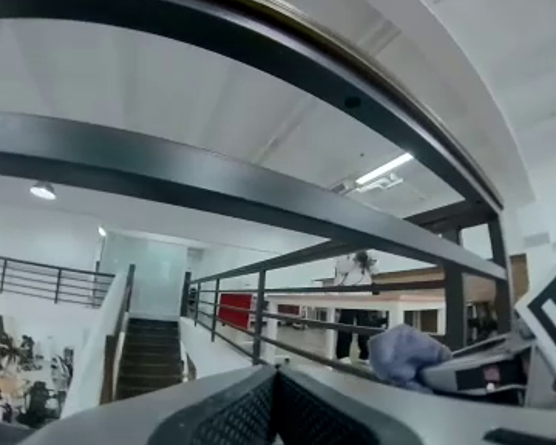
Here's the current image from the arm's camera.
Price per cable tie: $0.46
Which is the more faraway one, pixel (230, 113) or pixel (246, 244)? pixel (246, 244)
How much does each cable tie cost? Each cable tie costs $0.46.
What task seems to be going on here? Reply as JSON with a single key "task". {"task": "unclear"}
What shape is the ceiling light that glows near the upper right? It is a long, straight, narrow bar.
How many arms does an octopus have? An octopus has eight arms.
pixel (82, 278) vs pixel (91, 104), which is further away pixel (82, 278)
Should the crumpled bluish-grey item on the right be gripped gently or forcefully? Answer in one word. Gently
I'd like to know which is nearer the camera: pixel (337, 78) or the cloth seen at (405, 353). cloth seen at (405, 353)
